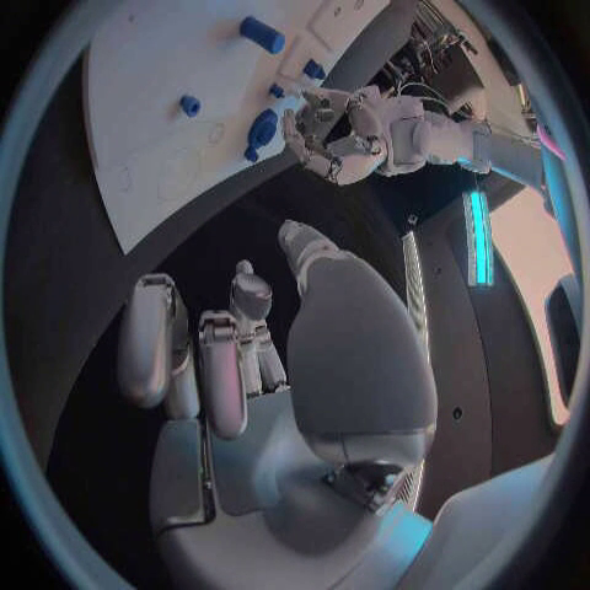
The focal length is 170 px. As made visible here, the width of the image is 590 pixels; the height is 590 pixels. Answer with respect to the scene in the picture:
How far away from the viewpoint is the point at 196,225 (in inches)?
11.51

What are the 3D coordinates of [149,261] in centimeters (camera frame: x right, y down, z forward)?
(-23.8, -4.5, 21.7)

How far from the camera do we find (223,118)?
146 millimetres

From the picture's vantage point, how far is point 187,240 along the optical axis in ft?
0.931

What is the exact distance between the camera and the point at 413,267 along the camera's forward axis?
7.580 feet

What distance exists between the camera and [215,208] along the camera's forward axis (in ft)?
1.078

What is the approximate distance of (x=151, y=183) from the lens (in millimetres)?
124

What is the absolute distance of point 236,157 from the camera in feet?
0.777

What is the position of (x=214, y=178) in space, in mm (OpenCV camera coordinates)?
(-123, -151, 228)

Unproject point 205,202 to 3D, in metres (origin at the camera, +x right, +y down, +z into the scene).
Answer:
(-0.172, -0.151, 0.292)

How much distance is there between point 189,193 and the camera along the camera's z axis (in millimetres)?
200

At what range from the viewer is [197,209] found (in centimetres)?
27.8
